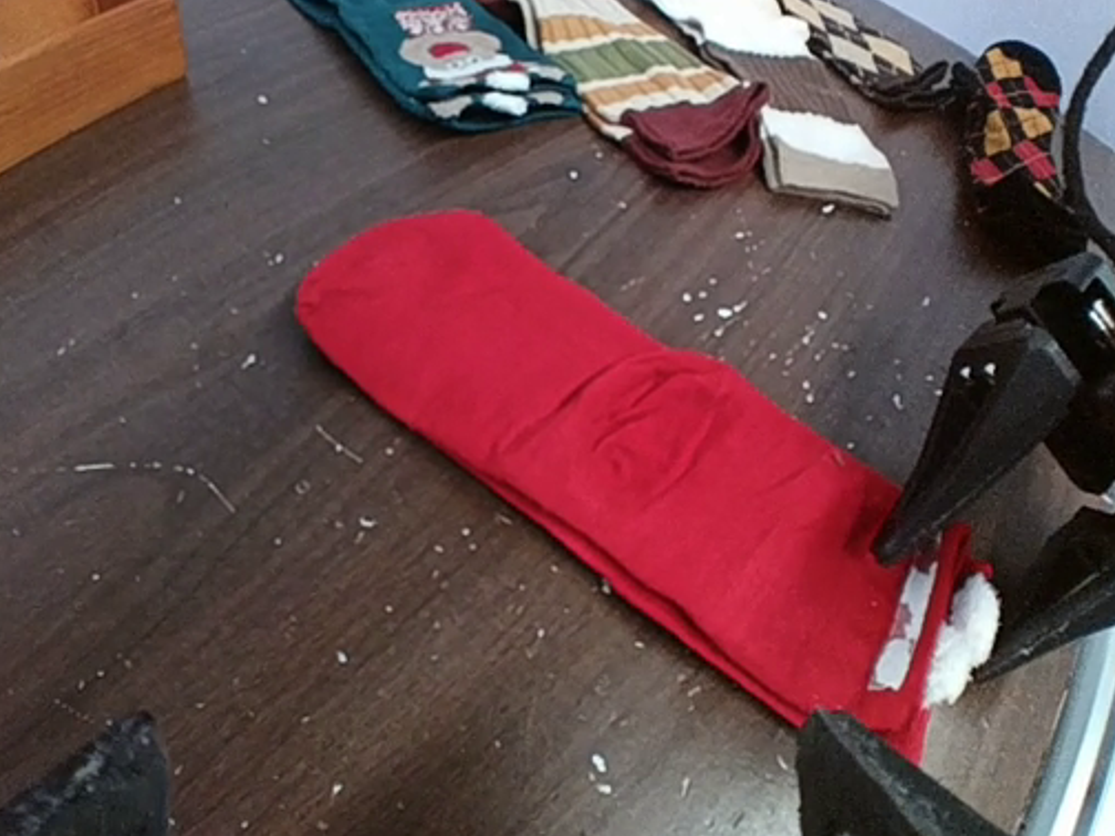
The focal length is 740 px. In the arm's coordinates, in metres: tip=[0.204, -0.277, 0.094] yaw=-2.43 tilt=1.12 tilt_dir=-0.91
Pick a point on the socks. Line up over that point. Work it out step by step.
Socks: at (636, 452)
Spot straight below the gripper: (451, 816)
Error right in the image ≈ 0.050 m
Error up in the image ≈ 0.099 m
Image right, in the arm's axes = (cos(yaw), sin(yaw)) = (cos(-2.43), sin(-2.43)) = (-0.757, -0.653)
Image up, in the arm's axes = (-sin(yaw), cos(yaw)) = (0.653, -0.757)
Move = error right * image right + error up * image up = 0.050 * (-0.757, -0.653) + 0.099 * (0.653, -0.757) = (0.027, -0.108) m
Target = tip + move = (0.204, -0.277) + (0.027, -0.108) = (0.231, -0.385) m
Length of the move = sqrt(0.027^2 + (-0.108)^2) = 0.111 m
Lined up already (within 0.02 m)? 0.111 >= 0.02, so no
